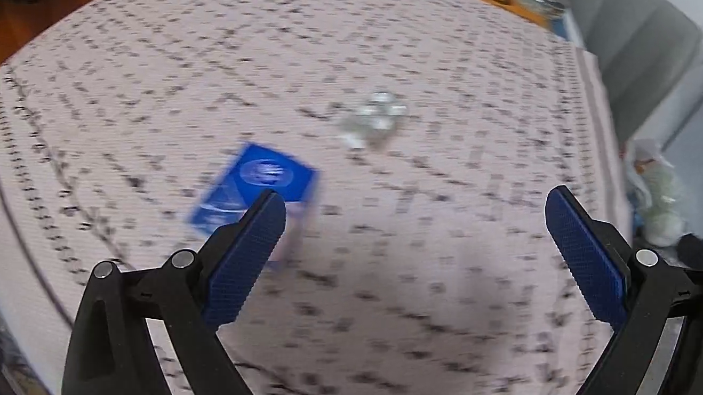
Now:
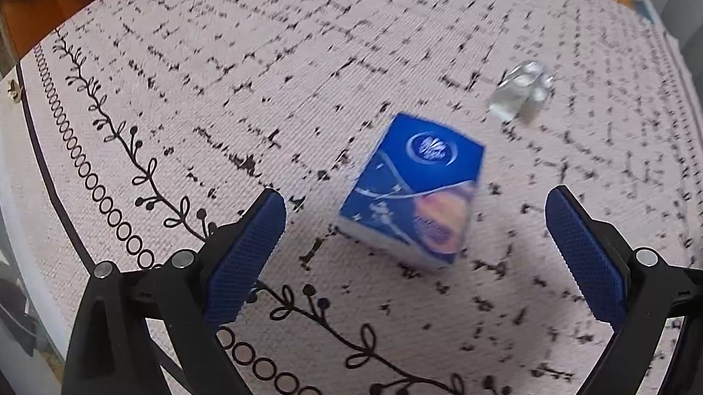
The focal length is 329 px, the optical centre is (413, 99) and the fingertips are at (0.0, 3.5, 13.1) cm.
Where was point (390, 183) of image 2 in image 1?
[232, 201]
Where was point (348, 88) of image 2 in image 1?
[219, 120]
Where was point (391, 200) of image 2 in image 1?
[230, 214]
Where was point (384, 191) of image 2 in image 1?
[226, 207]
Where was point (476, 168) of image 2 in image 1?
[301, 191]
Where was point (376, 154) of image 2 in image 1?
[227, 177]
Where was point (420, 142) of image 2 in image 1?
[261, 167]
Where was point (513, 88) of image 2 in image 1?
[354, 118]
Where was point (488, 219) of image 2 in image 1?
[320, 236]
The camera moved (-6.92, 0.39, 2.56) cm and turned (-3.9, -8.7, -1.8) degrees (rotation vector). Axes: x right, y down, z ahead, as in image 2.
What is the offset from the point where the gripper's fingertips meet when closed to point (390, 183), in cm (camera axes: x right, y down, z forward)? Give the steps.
Match in image 1: (232, 201)
Lens distortion: too large to triangulate
Depth ≈ 14.5 cm
Right of the camera = (x − centre x) × depth ÷ focal length = (390 − 413) × 14.5 ÷ 329 = -1.0 cm
Down from the camera = (y − centre y) × depth ÷ focal length = (183 − 99) × 14.5 ÷ 329 = 3.7 cm
From the fingertips = (right, down, depth) − fingertips = (-1.0, 3.7, 14.5) − (0.0, 3.5, 13.1) = (-1.0, 0.2, 1.4) cm
Between the fingers? maybe
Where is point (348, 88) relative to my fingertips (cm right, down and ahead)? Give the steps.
Match in image 1: (219, 120)
Lens distortion: too large to triangulate
Depth ≈ 20.9 cm
Right of the camera = (x − centre x) × depth ÷ focal length = (348 − 413) × 20.9 ÷ 329 = -4.1 cm
Down from the camera = (y − centre y) × depth ÷ focal length = (88 − 99) × 20.9 ÷ 329 = -0.7 cm
From the fingertips = (right, down, depth) − fingertips = (-4.1, -0.7, 20.9) − (0.0, 3.5, 13.1) = (-4.1, -4.2, 7.8) cm
Between the fingers? no
